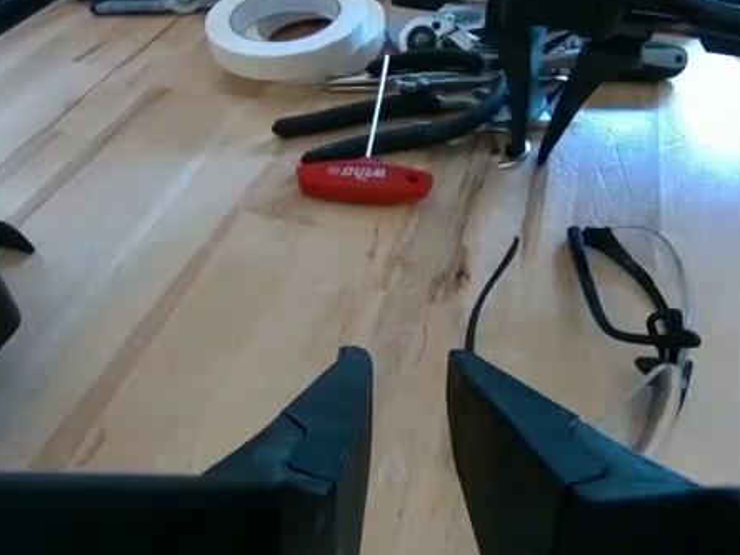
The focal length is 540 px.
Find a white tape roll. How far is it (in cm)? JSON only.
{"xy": [284, 0], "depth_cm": 41.9}
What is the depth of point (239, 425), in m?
0.223
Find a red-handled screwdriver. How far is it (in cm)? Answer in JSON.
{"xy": [362, 180], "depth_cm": 29.8}
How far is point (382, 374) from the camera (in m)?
0.236
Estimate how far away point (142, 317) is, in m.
0.263
